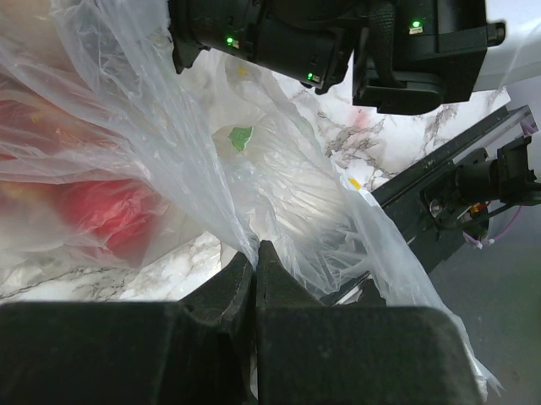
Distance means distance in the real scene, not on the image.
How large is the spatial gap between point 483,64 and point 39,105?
0.314m

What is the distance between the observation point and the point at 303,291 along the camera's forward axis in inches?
3.44

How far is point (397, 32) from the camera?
0.632ft

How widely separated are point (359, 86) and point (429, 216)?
360mm

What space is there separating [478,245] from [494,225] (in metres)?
0.071

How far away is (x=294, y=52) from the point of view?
20.7 centimetres

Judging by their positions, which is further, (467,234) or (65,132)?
(467,234)

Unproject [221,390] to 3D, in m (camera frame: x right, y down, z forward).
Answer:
(-0.009, 0.034, 0.061)

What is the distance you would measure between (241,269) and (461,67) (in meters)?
0.182

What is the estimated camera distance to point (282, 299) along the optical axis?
0.266 ft

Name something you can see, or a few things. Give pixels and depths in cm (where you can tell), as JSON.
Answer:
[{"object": "red fruit", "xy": [101, 210], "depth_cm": 28.2}, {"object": "bag", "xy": [279, 186]}]

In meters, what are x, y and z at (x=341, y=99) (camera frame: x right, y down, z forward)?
(0.093, -0.145, 0.450)

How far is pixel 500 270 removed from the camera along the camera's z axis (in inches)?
22.58

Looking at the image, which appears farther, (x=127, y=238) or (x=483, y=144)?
(x=483, y=144)

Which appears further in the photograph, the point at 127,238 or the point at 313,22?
the point at 127,238

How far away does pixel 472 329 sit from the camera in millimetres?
519

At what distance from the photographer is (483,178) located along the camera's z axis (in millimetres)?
488

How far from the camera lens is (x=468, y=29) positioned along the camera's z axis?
182 mm
